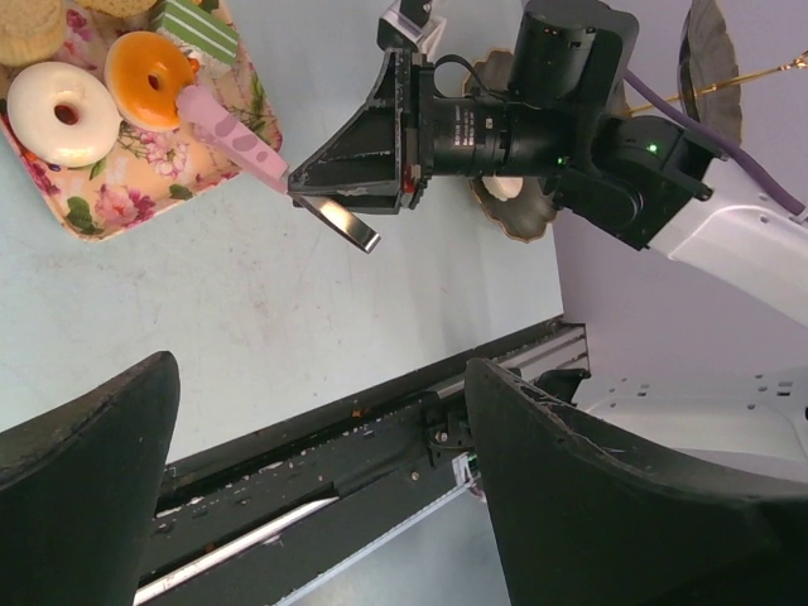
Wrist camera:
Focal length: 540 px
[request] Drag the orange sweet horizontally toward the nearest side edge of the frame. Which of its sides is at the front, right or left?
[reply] Left
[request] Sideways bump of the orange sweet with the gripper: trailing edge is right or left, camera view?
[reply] Right
